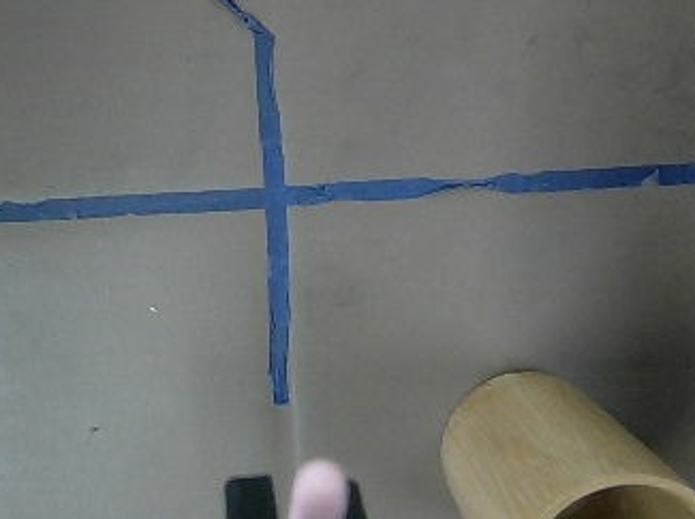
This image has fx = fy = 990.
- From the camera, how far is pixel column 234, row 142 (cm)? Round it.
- 46 cm
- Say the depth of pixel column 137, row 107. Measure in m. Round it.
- 0.45 m
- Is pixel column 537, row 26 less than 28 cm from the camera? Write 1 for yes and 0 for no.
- 0
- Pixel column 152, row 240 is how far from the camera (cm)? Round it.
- 47 cm
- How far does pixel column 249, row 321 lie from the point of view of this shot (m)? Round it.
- 0.48 m
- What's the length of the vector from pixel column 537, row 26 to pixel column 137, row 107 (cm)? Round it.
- 19 cm
